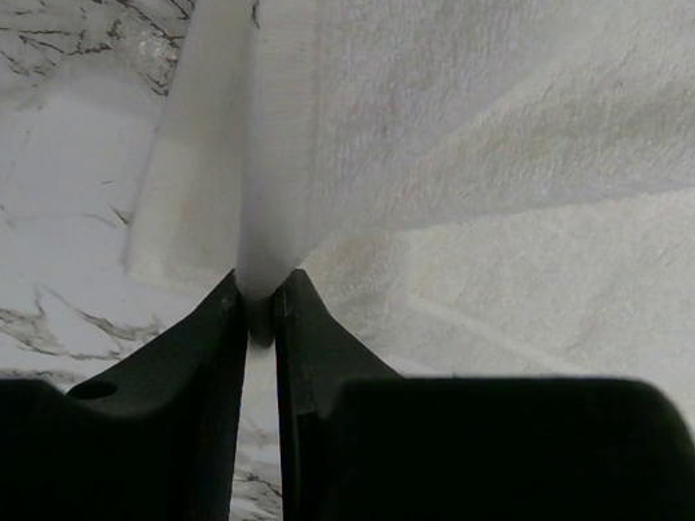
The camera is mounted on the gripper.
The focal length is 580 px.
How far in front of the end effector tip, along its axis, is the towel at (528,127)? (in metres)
Close to 0.044 metres.

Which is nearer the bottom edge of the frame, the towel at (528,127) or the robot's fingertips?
The robot's fingertips are nearer the bottom of the frame than the towel at (528,127).

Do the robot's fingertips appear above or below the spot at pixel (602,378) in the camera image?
The robot's fingertips appear above the spot at pixel (602,378) in the camera image.

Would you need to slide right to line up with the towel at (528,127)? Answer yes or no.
yes

